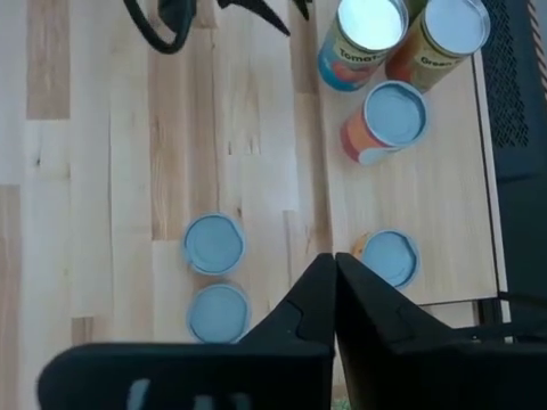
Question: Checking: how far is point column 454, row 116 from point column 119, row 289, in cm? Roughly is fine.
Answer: approximately 44 centimetres

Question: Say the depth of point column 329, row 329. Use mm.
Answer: approximately 64 millimetres

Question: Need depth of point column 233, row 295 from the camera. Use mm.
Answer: approximately 417 millimetres

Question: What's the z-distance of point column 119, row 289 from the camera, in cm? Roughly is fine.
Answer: approximately 43 centimetres

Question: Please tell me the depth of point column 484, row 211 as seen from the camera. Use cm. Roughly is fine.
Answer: approximately 43 centimetres

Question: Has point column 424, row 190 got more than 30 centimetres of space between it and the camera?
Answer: yes

